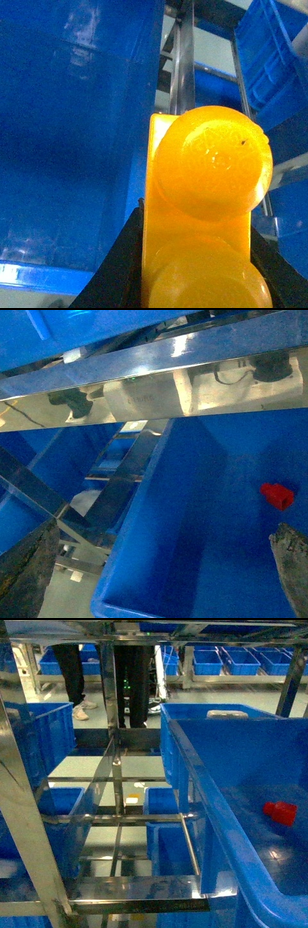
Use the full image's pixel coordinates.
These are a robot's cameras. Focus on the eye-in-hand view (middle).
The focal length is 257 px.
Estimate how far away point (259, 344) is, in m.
0.136
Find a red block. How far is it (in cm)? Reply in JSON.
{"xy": [278, 495], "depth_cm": 48.9}
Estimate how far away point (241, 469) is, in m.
0.608
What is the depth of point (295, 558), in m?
0.084
